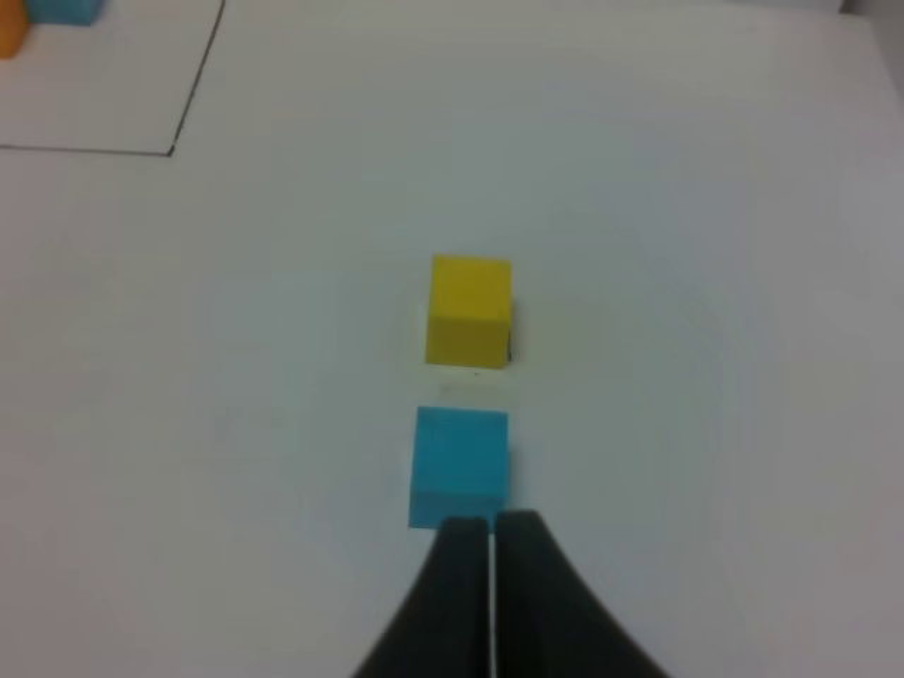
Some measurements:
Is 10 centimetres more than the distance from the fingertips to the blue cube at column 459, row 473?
no
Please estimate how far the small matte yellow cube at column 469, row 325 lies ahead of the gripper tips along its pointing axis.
approx. 28 centimetres
